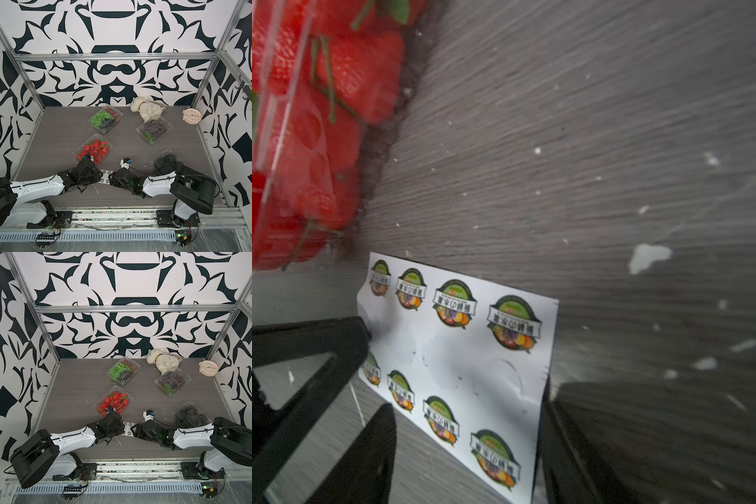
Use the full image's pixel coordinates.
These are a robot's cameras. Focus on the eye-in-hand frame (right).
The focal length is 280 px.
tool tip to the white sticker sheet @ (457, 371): 2.6 cm
